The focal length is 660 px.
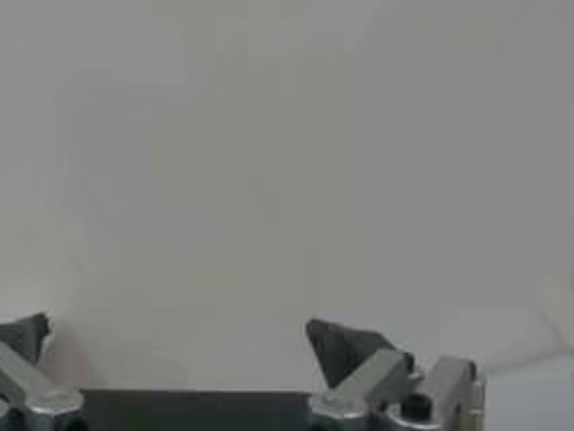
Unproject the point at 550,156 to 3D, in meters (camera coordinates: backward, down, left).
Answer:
(-0.692, -0.059, -0.247)

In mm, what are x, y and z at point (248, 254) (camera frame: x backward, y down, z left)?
(-725, 42, 43)

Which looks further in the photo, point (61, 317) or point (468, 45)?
point (61, 317)

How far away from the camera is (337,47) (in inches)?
26.65

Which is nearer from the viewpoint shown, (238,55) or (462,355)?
(238,55)

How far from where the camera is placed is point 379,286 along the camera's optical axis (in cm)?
72.8

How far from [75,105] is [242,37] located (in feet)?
0.65

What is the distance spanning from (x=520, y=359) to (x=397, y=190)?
210 mm

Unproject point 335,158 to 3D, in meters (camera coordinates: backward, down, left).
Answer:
(-0.701, -0.060, -0.047)

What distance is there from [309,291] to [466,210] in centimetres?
17.7

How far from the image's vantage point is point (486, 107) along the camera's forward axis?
68.4cm

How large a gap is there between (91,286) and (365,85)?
37.1 cm

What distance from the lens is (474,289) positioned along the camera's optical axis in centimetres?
72.3

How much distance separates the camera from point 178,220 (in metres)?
0.72

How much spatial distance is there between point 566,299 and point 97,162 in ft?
1.59

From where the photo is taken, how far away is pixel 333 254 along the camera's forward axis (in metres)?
0.72

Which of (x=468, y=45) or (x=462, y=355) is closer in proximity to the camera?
(x=468, y=45)

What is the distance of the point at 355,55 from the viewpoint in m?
0.68

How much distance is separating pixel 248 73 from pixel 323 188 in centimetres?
14.2

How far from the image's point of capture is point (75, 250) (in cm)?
73.2

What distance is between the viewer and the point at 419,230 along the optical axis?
2.339 feet
